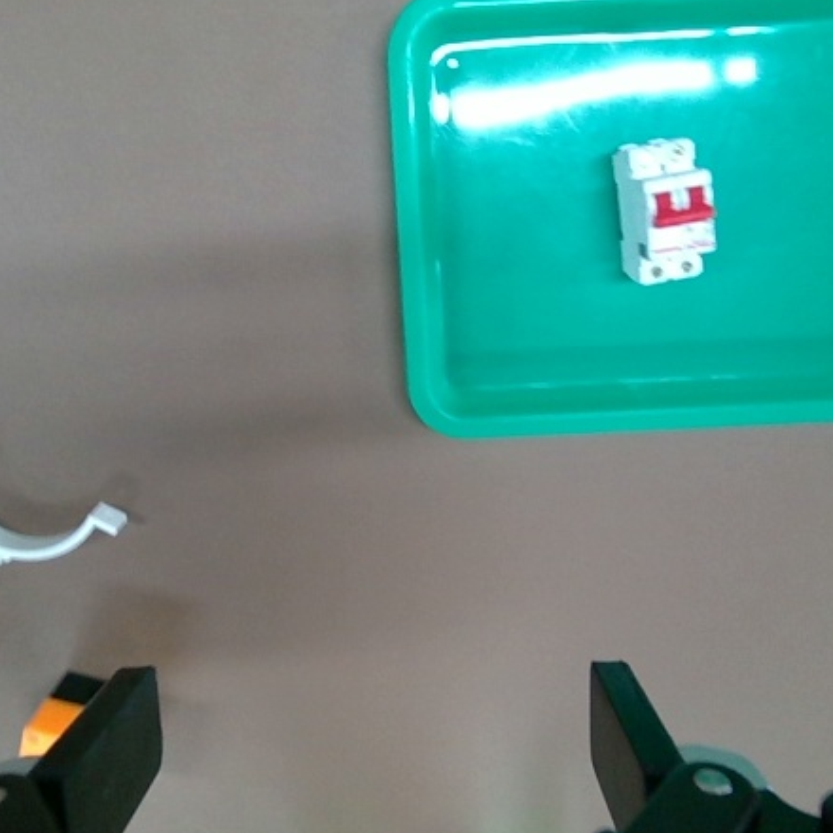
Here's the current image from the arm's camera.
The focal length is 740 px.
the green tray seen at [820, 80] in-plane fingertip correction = 247 mm right and 222 mm up
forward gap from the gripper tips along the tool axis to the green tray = 288 mm
